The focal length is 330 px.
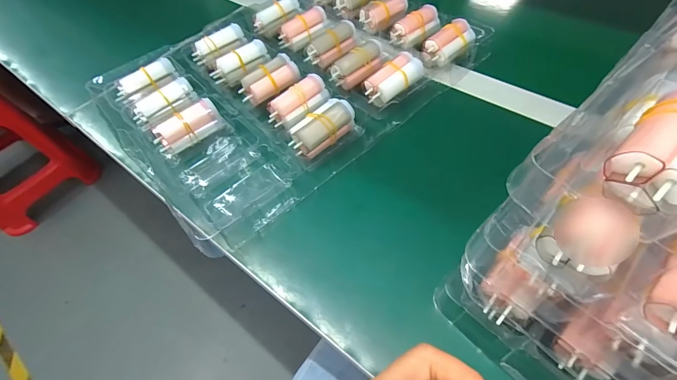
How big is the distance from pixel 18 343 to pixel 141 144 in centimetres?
74.4

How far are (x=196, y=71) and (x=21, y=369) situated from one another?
0.785m

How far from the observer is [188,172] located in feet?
1.087

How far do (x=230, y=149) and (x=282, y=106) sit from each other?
7.4 cm

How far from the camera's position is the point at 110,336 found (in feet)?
2.646

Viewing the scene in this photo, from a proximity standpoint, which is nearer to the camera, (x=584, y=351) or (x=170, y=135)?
(x=584, y=351)

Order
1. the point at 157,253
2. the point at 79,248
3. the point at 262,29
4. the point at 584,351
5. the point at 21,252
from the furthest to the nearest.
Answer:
the point at 157,253
the point at 79,248
the point at 21,252
the point at 262,29
the point at 584,351

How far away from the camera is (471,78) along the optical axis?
385 mm

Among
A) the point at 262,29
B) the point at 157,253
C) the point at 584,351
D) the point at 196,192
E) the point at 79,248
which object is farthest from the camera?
the point at 157,253

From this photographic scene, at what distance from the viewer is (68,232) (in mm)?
832

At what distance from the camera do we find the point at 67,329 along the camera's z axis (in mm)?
764

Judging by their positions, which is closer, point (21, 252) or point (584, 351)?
point (584, 351)

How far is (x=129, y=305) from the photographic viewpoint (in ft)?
2.764

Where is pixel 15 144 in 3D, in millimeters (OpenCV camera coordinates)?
(-891, -126, 913)

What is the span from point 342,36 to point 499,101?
197mm

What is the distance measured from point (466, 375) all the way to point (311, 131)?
0.744 ft

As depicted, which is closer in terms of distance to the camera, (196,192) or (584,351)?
(584,351)

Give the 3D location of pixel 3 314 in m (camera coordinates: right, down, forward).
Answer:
(-0.736, 0.274, 0.729)

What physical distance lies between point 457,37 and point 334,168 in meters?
0.216

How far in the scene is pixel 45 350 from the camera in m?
0.743

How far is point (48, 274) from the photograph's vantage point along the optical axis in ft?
2.499

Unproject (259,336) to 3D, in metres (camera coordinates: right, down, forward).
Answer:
(-0.204, 0.379, 0.853)

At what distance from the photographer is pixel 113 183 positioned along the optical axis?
986mm
